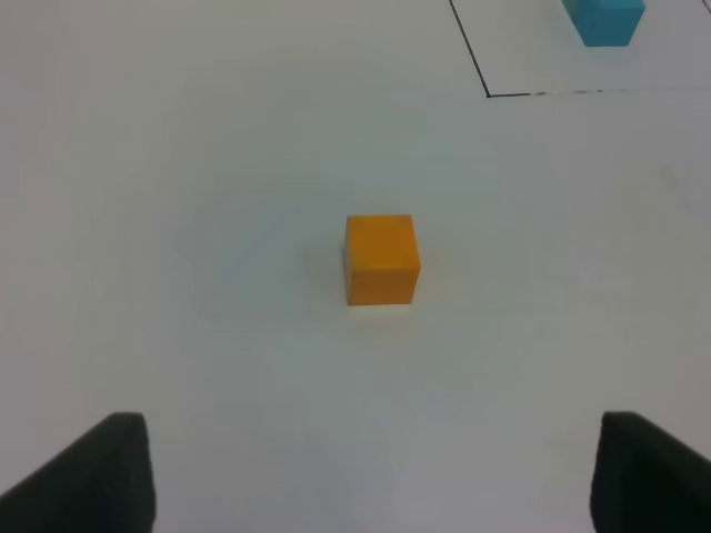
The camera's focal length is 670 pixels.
point (x=258, y=408) camera depth:
38 cm.
3D dist point (x=312, y=248) to point (x=158, y=362):
12 cm.
distance point (x=641, y=41) to point (x=258, y=408):
46 cm.
point (x=312, y=248) depth:
44 cm.
point (x=142, y=72) camera range:
53 cm.
point (x=641, y=41) distance from lens:
59 cm.
point (x=158, y=362) z distance from camera:
39 cm.
viewer distance to point (x=68, y=264):
43 cm.
